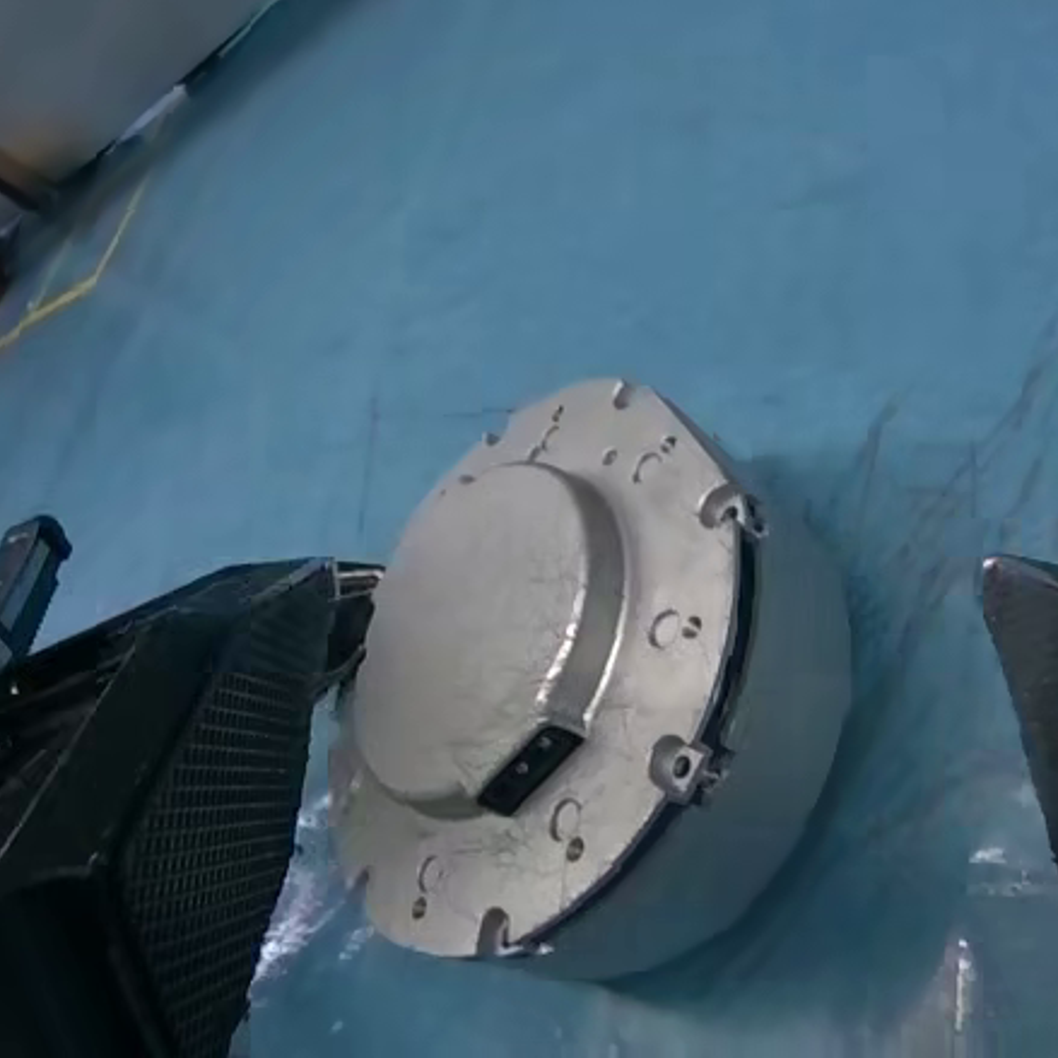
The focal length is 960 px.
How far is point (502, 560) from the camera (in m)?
0.164
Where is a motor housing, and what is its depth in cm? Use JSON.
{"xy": [753, 721], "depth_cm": 13.9}
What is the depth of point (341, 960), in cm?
22.0
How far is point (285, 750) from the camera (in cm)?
8.9
